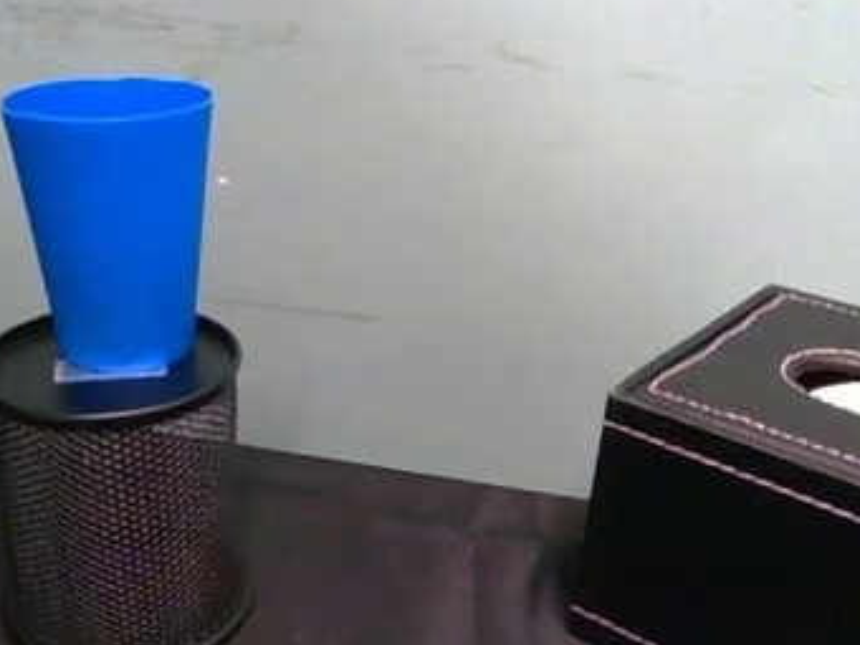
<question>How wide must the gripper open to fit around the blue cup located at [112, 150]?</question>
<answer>5.0 cm, roughly.</answer>
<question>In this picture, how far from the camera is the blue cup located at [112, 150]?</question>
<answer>It's roughly 27.2 cm from the lens.</answer>
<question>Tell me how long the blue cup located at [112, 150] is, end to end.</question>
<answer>Estimated 9.6 cm.</answer>
